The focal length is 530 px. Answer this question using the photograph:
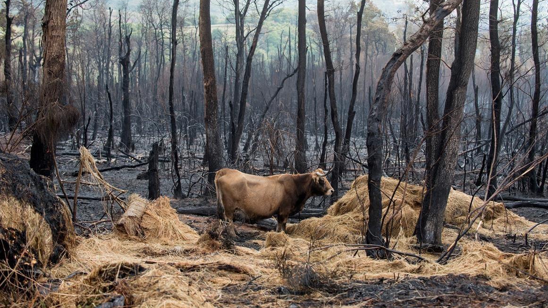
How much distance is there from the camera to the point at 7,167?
599cm

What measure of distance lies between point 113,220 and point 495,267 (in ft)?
19.4

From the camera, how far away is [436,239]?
820 centimetres

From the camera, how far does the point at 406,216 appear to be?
9587 mm

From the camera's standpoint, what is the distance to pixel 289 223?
38.4 ft

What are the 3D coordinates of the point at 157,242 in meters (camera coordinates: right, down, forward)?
(-1.83, 1.39, 8.30)

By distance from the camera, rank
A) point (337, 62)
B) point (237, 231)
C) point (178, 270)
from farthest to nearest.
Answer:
point (337, 62) → point (237, 231) → point (178, 270)

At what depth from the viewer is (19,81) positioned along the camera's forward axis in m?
18.2

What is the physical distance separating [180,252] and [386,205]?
454 cm

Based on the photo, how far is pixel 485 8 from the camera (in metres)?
16.1

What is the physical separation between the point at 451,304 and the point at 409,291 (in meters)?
0.49

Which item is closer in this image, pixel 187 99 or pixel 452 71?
pixel 452 71

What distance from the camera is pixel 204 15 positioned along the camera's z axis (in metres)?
14.8

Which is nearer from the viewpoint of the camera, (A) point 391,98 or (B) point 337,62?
(A) point 391,98

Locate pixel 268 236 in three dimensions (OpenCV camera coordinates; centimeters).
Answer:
(-9, 137, 876)

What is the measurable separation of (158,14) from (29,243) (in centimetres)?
3527

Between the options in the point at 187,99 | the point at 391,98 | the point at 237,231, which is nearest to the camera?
the point at 237,231

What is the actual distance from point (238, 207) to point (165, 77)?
39.5 metres

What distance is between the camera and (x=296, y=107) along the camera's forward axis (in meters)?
40.9

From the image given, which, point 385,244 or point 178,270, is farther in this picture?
point 385,244

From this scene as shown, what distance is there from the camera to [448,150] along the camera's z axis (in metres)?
8.10

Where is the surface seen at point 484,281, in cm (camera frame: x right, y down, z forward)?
(233, 141, 582)

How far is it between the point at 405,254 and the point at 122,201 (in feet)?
16.7
